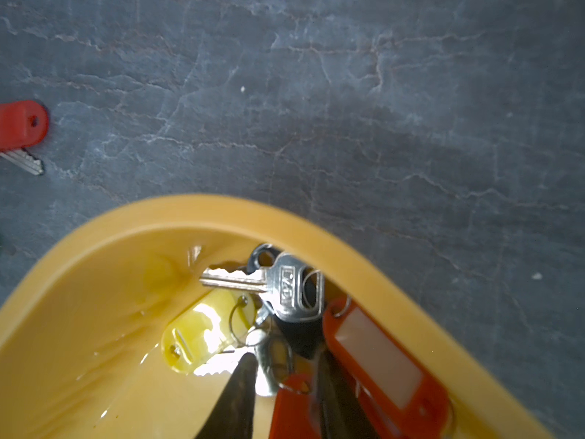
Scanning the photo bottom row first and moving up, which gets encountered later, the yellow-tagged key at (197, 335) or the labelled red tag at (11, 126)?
the labelled red tag

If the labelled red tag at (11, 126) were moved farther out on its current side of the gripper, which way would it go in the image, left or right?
left

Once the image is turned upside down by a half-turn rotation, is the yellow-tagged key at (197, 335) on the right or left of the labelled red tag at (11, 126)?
left

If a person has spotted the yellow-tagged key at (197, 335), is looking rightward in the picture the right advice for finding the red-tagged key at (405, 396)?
yes

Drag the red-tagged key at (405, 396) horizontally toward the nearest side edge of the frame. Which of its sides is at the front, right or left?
right

